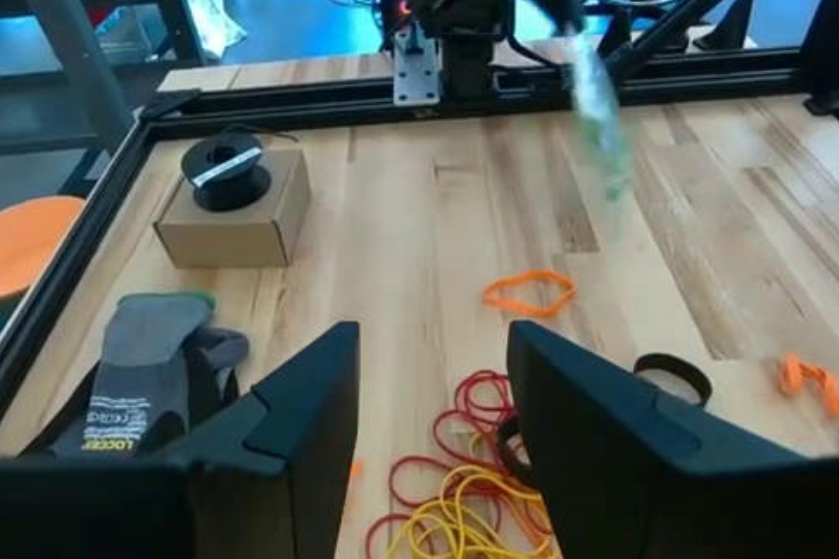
- How far is the small cardboard box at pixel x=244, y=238 from where the picture was taken? Tell me briefly.
- It's 45.7 cm away.
- fingertips—the black spool distance? Tell me briefly.
- I estimate 37.6 cm.
- Is the target, the small cardboard box, left or right of where the fingers are? Tell me briefly.
- I'm going with left.
